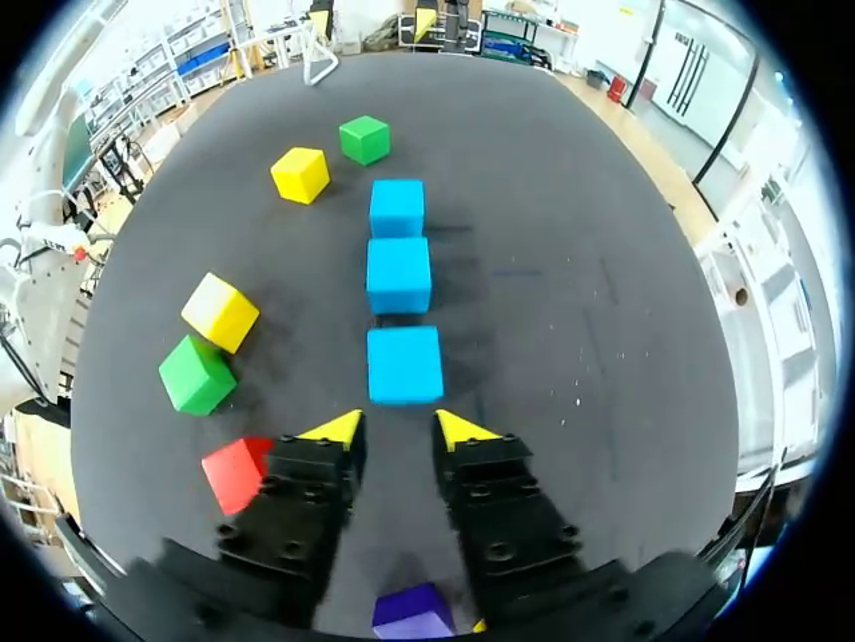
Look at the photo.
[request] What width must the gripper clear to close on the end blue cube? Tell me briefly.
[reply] In reality, the end blue cube is 0.030 m wide.
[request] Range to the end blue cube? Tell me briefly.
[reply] The end blue cube appears at a camera distance of 0.114 m.
